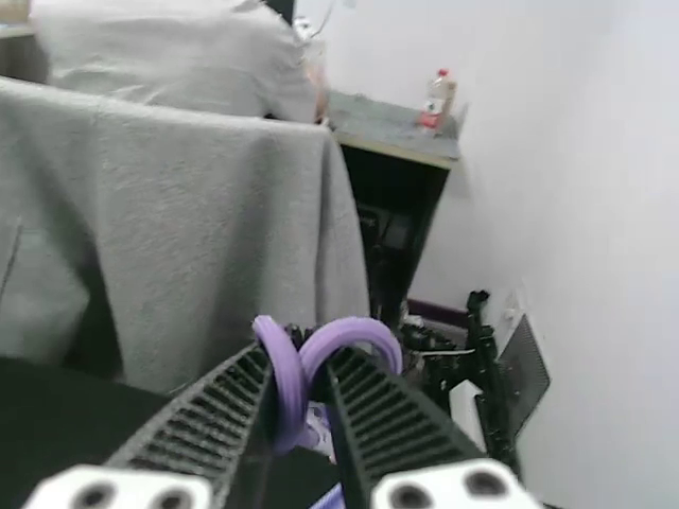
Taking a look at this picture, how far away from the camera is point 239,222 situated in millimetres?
607

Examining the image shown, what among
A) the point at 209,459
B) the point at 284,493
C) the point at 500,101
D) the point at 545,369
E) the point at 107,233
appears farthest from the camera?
the point at 500,101

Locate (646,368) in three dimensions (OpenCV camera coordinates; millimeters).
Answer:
(467, 178, 749)

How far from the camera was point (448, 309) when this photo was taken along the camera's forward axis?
177.6cm

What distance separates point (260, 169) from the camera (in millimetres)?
586

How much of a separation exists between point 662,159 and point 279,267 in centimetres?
68.7

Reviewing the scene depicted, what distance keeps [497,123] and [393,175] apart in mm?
364

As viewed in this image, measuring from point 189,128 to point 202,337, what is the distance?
0.289 m

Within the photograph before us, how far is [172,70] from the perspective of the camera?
2.147 ft

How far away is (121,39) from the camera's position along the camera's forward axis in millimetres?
653

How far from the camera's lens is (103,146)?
1.692ft

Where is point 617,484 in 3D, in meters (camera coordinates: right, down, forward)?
(0.424, 0.360, 0.750)

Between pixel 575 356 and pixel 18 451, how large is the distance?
0.930 metres

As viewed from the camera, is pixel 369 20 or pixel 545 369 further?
pixel 369 20

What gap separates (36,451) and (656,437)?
2.524 ft

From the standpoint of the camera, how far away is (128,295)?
1.943ft

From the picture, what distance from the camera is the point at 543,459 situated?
3.256 feet

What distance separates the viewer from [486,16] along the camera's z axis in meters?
1.519

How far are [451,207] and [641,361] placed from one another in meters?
0.949

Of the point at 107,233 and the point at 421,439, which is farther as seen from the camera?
the point at 107,233

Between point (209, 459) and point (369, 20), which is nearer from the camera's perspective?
point (209, 459)

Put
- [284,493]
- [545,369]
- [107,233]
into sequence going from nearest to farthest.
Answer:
1. [284,493]
2. [107,233]
3. [545,369]

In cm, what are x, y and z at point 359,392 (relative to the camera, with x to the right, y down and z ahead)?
(0.2, 2.9, 10.1)
